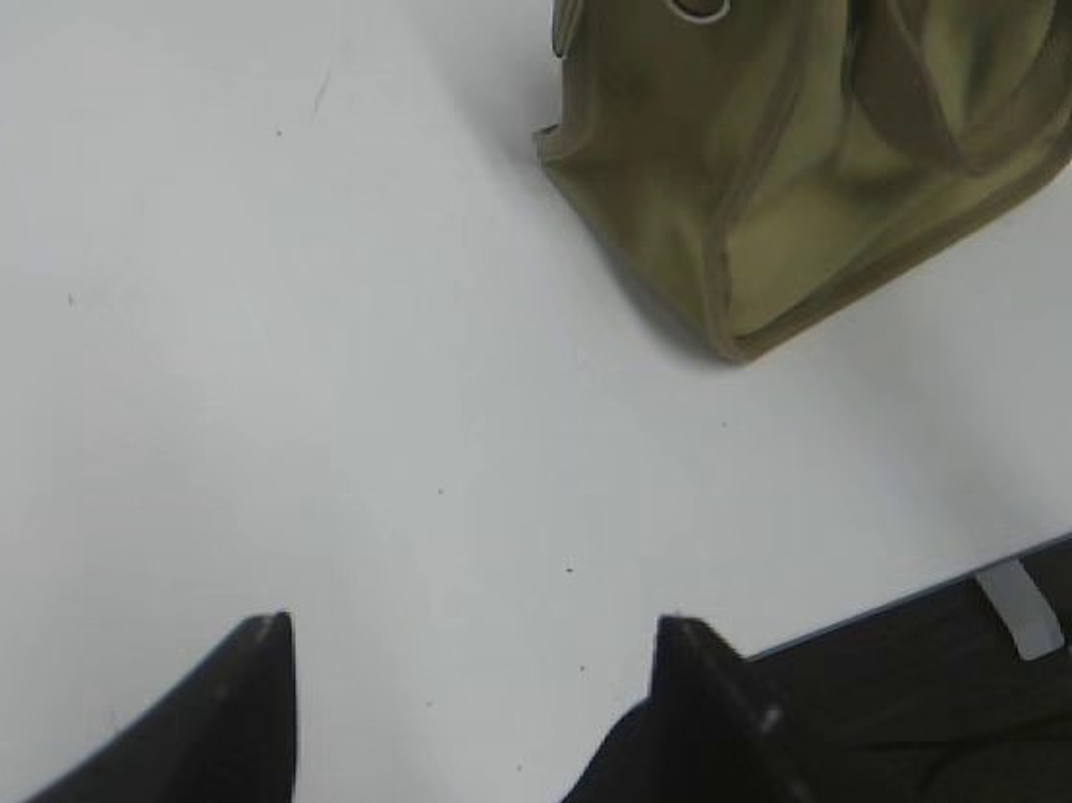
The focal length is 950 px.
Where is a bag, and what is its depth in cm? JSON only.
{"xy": [761, 174], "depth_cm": 34.6}
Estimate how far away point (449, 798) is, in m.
0.322
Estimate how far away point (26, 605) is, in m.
0.343
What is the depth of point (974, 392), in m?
0.411
